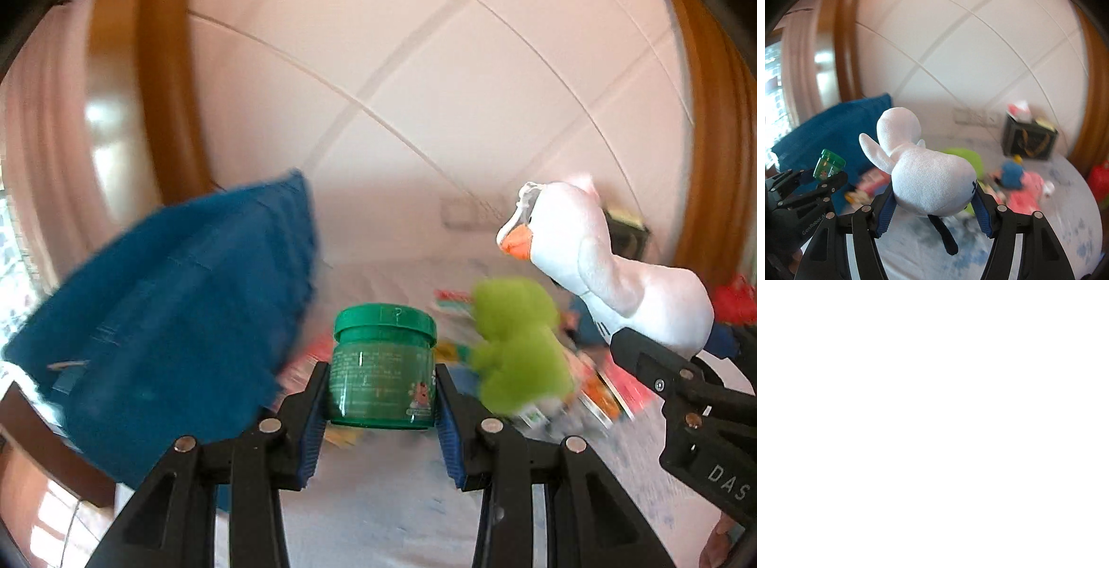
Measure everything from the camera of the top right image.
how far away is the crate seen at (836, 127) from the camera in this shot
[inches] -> That's 12.3 in.
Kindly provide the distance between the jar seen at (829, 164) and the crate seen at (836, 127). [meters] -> Just about 0.251 m.
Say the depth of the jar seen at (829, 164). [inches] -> It's 5.2 in away.
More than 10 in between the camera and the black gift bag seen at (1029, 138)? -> yes
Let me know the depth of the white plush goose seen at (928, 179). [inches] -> It's about 3.5 in away.
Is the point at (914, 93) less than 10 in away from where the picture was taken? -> no
